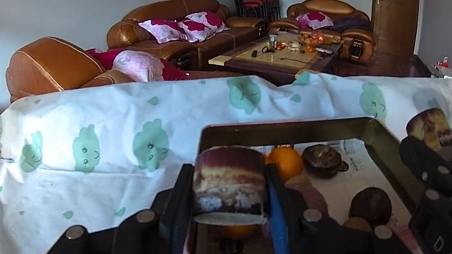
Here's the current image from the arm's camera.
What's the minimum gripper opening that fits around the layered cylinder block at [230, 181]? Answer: ~1.2 inches.
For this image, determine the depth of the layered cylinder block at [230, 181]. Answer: ~3.7 inches.
